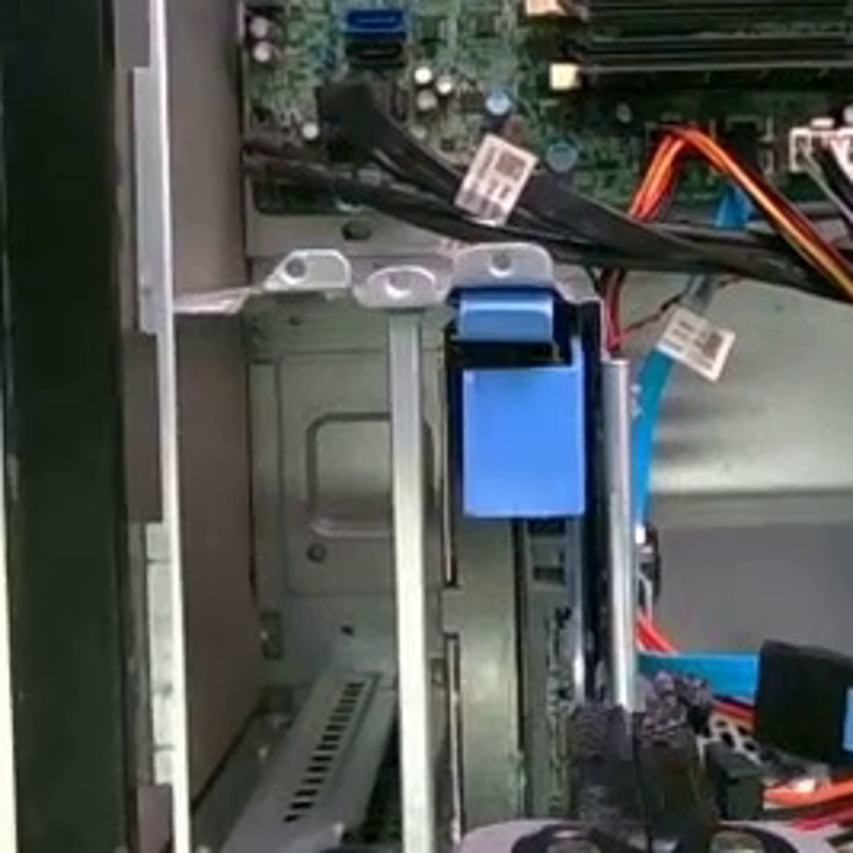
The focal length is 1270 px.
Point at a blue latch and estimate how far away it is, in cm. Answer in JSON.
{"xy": [525, 439], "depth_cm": 22.2}
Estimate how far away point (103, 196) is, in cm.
20.3
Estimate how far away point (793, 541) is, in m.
0.378
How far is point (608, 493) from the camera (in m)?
0.232
